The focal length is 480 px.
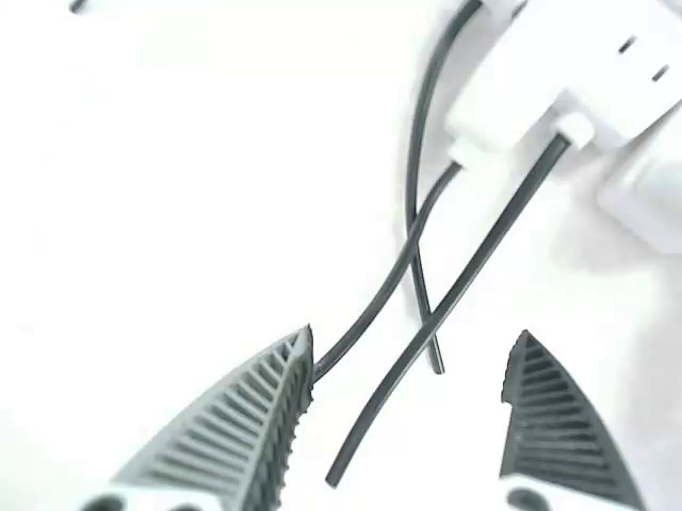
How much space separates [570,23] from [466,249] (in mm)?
61

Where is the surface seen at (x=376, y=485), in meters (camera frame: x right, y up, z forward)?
(0.014, -0.071, 0.146)

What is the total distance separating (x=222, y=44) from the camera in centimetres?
14.0

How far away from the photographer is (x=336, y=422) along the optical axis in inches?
5.72

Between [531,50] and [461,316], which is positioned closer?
[531,50]

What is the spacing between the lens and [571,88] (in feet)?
0.399

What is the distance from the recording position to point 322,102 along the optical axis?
140mm

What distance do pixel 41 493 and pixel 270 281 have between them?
10.3 centimetres

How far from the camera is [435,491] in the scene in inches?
5.73

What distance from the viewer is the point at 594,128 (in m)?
0.123

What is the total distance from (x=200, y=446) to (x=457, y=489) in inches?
3.72

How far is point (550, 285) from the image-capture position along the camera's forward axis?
13.7cm

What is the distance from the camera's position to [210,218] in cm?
14.5

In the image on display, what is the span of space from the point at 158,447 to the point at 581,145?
0.120 m

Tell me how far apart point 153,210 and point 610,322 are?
5.36 inches

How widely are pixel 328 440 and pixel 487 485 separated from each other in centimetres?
4.9

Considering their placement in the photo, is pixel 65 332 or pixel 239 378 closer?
pixel 239 378

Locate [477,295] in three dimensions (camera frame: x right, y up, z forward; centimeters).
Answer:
(4.2, -1.3, 13.9)

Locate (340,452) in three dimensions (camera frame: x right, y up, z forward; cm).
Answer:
(0.3, -6.1, 14.5)

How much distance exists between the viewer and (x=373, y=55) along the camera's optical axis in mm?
138
